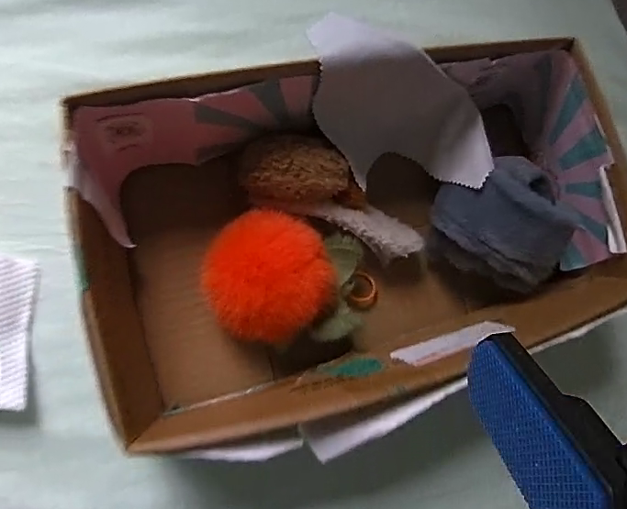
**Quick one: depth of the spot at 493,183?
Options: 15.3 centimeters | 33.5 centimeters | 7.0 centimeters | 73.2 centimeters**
33.5 centimeters

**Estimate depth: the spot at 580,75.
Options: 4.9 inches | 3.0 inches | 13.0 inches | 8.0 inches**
13.0 inches

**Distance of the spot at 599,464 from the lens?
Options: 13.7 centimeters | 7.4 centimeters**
7.4 centimeters

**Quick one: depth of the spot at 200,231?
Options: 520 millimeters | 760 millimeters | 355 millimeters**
355 millimeters

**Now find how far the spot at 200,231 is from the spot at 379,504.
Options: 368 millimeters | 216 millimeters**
216 millimeters

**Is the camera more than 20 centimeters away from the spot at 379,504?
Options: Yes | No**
Yes

